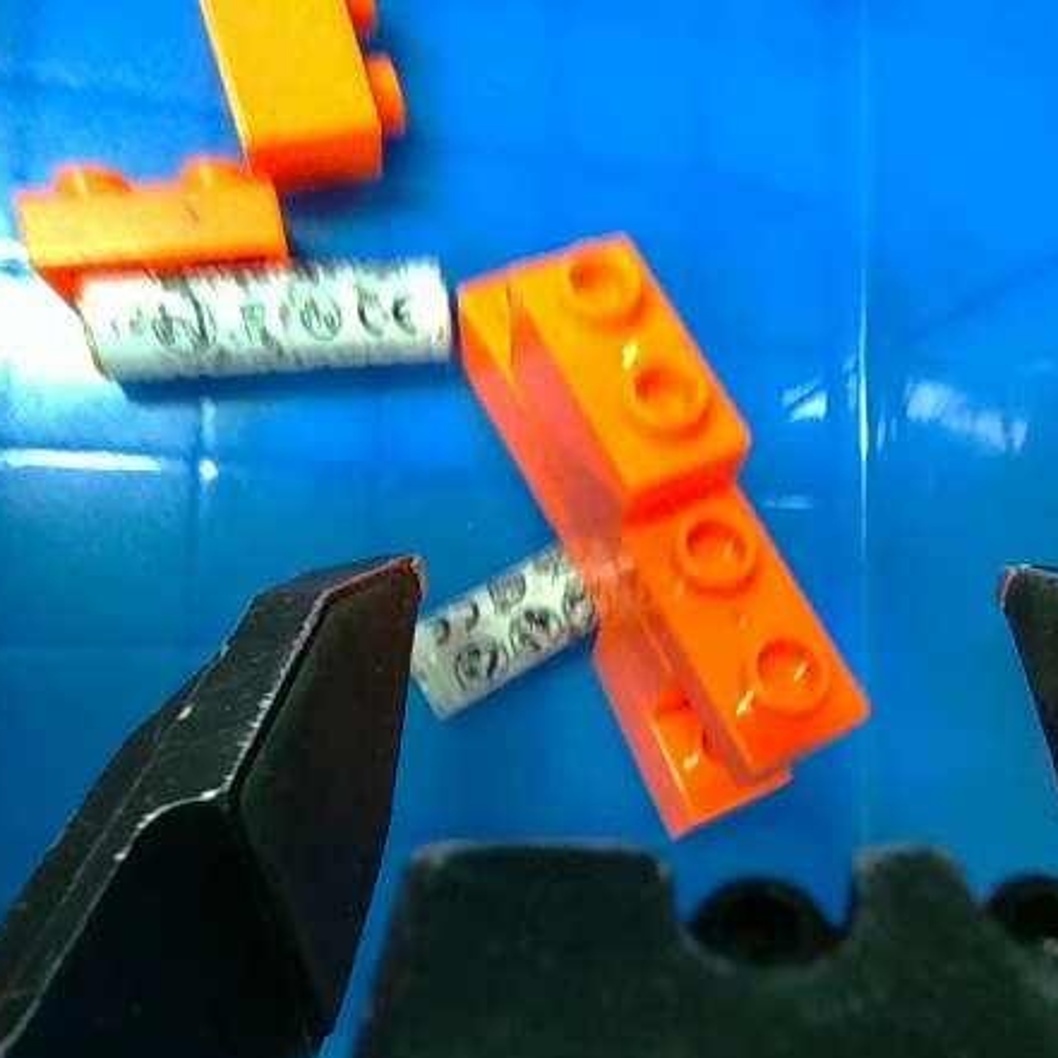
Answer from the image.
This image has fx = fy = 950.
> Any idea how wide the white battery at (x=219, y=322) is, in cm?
1.3cm
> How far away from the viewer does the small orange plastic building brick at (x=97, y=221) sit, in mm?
119mm
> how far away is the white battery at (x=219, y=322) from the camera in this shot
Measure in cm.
12.4cm
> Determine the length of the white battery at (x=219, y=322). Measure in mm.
46mm
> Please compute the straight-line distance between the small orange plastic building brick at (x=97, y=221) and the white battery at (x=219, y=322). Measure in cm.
1.8cm
